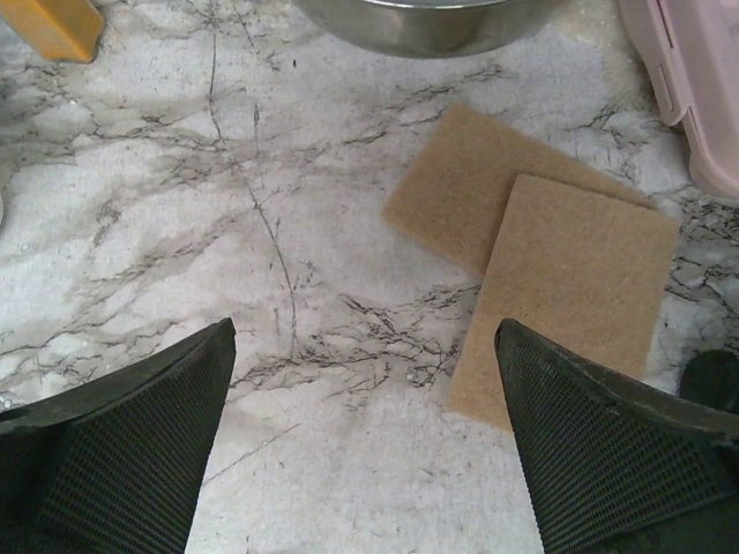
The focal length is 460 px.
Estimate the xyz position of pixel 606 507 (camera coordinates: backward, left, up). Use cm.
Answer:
(-8.2, -4.3, -4.1)

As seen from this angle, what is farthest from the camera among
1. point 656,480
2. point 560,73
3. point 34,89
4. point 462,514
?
point 34,89

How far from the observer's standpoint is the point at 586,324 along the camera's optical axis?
0.837ft

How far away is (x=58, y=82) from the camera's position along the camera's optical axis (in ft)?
1.109

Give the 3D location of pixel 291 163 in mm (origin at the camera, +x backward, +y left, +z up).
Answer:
(-310, 55, 80)

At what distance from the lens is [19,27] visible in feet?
1.011

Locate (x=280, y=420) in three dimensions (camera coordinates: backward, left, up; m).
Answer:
(-0.267, 0.054, -0.083)

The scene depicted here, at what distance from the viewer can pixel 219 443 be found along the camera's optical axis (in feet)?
0.872

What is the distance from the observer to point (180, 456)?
4.17 inches

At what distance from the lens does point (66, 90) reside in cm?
33.6

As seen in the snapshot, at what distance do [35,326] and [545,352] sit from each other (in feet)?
1.037

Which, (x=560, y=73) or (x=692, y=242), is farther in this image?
(x=560, y=73)

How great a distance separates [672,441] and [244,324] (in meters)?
0.251

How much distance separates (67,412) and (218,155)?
0.269 meters

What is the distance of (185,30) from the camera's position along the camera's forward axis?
1.129 ft

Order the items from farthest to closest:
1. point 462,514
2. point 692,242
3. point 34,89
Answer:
point 34,89, point 692,242, point 462,514

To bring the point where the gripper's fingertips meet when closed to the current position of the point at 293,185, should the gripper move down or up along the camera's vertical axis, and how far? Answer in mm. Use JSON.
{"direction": "up", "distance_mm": 82}

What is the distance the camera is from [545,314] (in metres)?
0.257

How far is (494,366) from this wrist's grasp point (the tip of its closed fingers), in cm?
13.2

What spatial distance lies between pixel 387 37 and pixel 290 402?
0.234 meters

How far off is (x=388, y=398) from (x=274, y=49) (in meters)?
0.264

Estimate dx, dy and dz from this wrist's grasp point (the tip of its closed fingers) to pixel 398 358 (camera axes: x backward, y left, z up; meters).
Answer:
(-0.124, -0.022, -0.029)

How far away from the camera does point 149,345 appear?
0.283 meters

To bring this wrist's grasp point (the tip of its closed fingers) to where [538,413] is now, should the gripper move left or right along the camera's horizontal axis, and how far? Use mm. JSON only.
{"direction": "right", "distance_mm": 47}

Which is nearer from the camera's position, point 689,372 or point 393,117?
point 689,372

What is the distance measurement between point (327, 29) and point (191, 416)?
284mm

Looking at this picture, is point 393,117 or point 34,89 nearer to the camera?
point 393,117
